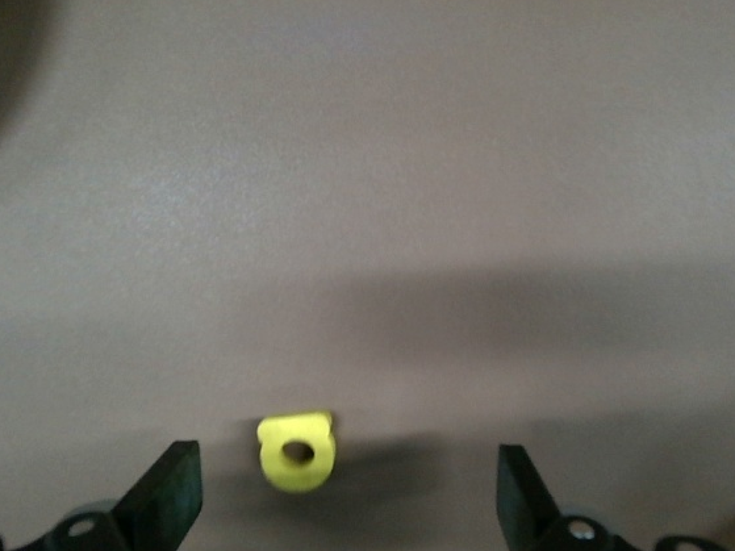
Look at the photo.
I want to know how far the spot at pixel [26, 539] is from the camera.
The spot at pixel [26, 539] appears at a camera distance of 0.18 meters.
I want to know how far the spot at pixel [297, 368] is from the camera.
The spot at pixel [297, 368] appears at a camera distance of 0.17 meters.
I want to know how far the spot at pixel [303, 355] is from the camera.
The spot at pixel [303, 355] appears at a camera distance of 0.17 meters.
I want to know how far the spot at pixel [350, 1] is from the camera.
The spot at pixel [350, 1] appears at a camera distance of 0.17 meters.
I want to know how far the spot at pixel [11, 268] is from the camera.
The spot at pixel [11, 268] appears at a camera distance of 0.18 meters.
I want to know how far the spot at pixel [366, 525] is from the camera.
The spot at pixel [366, 525] appears at a camera distance of 0.18 meters.
